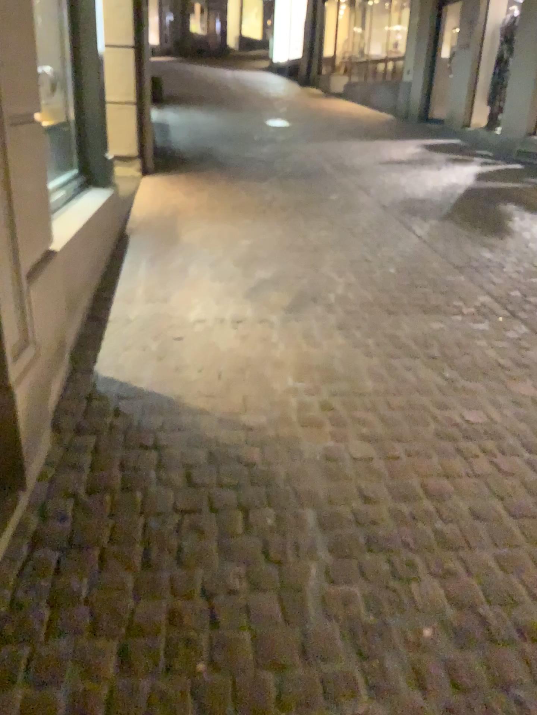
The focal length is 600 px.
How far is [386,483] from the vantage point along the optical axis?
6.65 feet

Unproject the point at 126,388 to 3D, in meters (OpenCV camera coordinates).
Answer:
(-0.58, 0.16, 2.46)

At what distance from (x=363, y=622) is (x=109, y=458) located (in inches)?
39.4

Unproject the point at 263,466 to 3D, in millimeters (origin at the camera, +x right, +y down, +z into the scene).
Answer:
(-16, 404, 2080)

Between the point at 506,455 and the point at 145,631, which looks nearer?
the point at 145,631

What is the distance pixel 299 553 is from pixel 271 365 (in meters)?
1.10

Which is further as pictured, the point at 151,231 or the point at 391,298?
the point at 151,231

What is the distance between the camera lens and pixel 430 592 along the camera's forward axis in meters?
1.64

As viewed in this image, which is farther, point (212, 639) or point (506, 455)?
point (506, 455)

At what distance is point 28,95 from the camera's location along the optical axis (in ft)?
5.80

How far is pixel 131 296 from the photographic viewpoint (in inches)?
130

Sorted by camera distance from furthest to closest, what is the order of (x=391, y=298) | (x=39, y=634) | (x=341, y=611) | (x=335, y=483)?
1. (x=391, y=298)
2. (x=335, y=483)
3. (x=341, y=611)
4. (x=39, y=634)

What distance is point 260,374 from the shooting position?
8.65ft

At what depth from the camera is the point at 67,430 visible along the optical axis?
2184mm

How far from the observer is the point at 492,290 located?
379cm

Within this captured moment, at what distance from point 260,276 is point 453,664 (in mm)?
2605

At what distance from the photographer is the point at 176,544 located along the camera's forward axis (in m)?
1.73

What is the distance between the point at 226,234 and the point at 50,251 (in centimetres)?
236

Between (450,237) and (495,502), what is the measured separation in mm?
3181

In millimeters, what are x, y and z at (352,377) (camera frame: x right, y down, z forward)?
(375, 121, 2662)

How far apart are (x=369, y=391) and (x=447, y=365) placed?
49 cm

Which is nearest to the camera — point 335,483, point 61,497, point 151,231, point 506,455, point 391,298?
point 61,497

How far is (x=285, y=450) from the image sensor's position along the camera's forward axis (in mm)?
2172
